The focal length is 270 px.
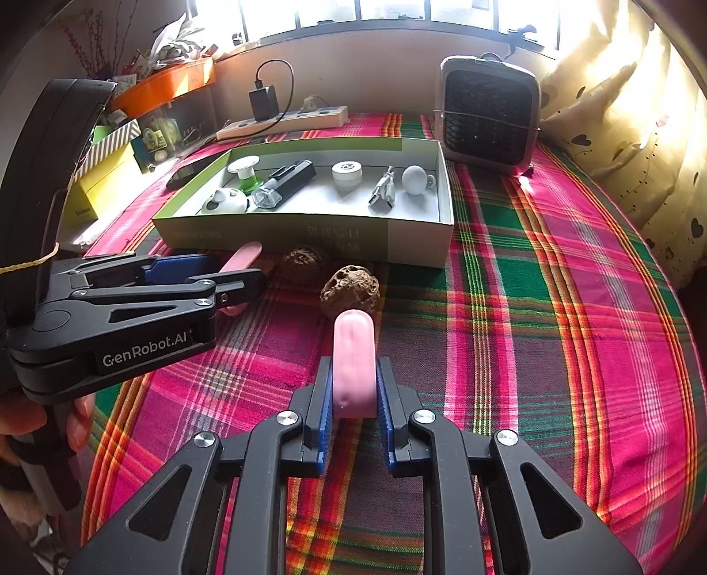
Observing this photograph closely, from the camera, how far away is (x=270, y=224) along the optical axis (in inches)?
6.57

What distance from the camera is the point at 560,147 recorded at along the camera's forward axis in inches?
14.44

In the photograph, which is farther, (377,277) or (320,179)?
(320,179)

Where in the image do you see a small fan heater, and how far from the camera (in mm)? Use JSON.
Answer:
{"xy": [488, 115], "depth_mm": 208}

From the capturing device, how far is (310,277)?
153mm

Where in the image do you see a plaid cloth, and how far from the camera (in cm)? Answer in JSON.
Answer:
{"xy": [553, 310], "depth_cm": 14.0}

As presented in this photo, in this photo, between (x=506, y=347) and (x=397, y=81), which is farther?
(x=397, y=81)

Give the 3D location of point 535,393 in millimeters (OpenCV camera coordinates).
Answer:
(95, 50, 111)

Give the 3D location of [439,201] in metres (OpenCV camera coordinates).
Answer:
(0.074, -0.081, 0.213)

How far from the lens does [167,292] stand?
0.090 meters

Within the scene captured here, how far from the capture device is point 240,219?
0.548 feet

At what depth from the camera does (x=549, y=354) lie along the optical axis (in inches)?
4.84

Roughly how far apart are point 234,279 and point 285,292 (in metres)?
0.038

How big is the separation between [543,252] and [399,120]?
37.3cm

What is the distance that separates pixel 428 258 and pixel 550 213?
0.165 metres

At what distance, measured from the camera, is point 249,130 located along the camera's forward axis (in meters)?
0.410

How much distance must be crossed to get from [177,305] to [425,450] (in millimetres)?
96

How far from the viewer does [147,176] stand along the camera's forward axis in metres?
0.403

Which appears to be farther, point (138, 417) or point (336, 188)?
point (336, 188)
